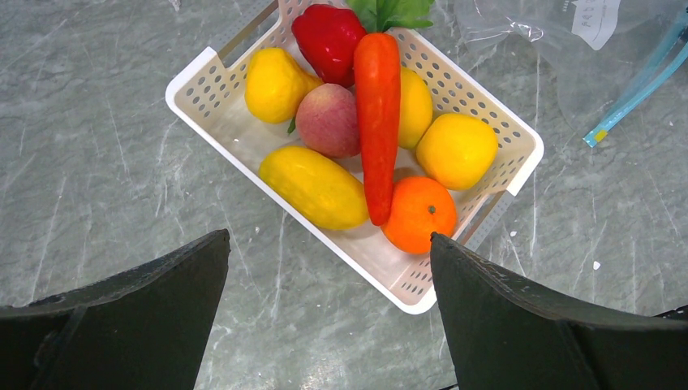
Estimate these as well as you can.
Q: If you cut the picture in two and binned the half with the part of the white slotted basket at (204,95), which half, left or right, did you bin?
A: left
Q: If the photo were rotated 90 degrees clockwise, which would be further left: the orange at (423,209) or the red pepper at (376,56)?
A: the orange
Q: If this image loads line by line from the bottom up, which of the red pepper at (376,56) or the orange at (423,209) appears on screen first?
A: the orange
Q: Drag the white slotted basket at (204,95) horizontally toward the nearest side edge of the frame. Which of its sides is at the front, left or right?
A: left
